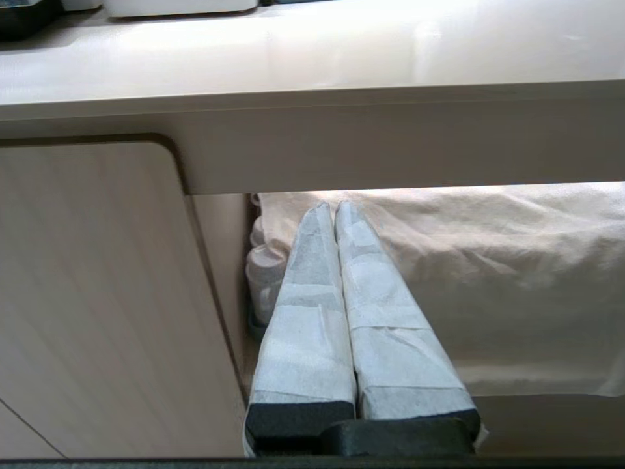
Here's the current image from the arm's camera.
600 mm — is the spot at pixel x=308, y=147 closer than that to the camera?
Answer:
yes
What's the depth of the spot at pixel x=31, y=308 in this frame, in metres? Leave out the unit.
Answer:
0.512
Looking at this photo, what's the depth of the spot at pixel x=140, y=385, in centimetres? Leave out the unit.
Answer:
65.1
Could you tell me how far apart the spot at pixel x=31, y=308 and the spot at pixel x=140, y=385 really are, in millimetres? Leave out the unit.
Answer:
217
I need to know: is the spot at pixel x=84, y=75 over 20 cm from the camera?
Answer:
yes
